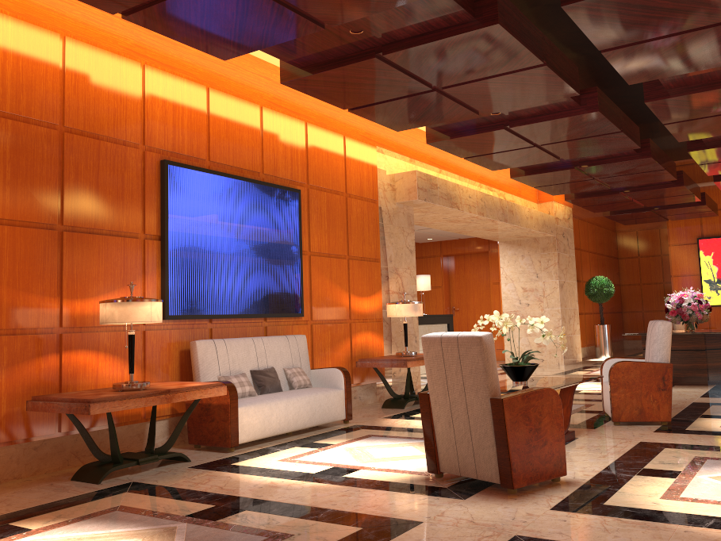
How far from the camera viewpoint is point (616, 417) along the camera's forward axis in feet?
21.6

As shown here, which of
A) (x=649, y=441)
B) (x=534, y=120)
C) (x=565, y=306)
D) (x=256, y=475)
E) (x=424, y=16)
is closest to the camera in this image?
(x=256, y=475)

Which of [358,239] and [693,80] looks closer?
[693,80]

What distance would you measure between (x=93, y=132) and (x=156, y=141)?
666 mm

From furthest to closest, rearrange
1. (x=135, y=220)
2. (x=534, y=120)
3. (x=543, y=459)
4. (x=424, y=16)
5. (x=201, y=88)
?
(x=534, y=120)
(x=201, y=88)
(x=135, y=220)
(x=424, y=16)
(x=543, y=459)

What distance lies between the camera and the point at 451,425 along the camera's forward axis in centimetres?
450

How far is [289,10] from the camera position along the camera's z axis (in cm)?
498

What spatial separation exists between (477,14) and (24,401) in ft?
14.7

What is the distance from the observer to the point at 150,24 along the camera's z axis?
202 inches

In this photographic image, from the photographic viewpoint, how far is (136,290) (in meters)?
6.10

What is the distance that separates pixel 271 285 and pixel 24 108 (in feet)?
10.0

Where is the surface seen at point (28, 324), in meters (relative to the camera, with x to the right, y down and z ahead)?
(-2.47, 0.40, 5.25)

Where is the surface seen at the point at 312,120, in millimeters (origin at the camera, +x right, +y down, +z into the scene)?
(-577, -1813, 8469)

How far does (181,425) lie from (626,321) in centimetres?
1780

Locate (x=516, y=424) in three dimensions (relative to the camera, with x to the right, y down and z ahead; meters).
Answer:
(0.93, 0.92, 4.20)

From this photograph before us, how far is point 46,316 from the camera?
17.6 ft

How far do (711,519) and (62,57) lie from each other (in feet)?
18.2

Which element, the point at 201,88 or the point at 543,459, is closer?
the point at 543,459

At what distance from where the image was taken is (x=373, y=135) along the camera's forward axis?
31.6ft

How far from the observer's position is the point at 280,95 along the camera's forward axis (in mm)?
7976

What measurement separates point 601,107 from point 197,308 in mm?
4932

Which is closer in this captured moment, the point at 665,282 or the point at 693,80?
the point at 693,80

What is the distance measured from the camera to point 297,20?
5138mm
